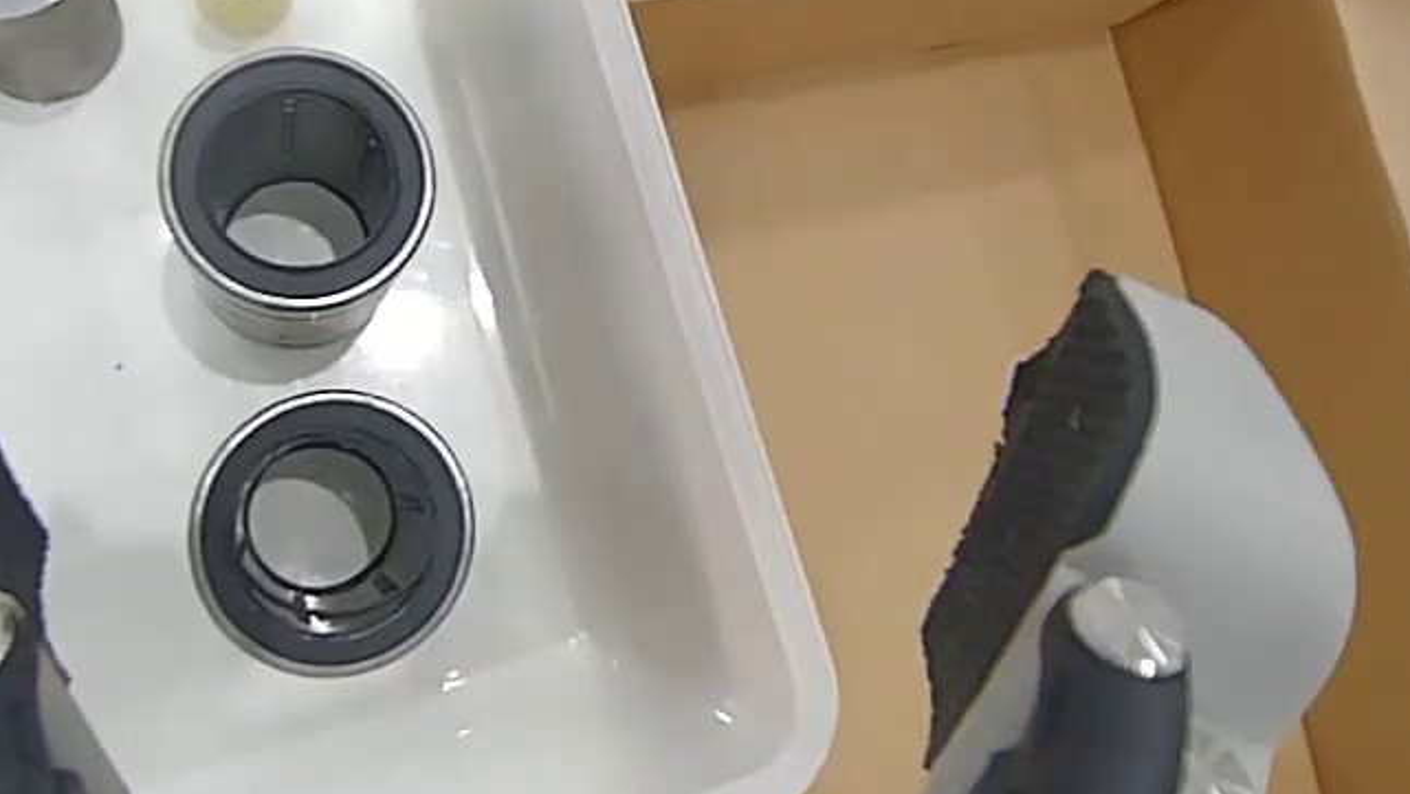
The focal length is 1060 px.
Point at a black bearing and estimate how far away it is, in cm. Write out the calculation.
Pixel: (289, 630)
Edge pixels: (231, 633), (432, 433)
Size in pixels = sqrt((432 - 231)^2 + (633 - 433)^2) = 284 px
Actual size: about 5.0 cm
Depth = focal length * actual size / size in pixels = 1060 * 5.0 / 284 = 18.7 cm
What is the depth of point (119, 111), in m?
0.263
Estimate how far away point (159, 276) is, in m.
0.259
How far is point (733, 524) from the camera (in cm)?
18.2
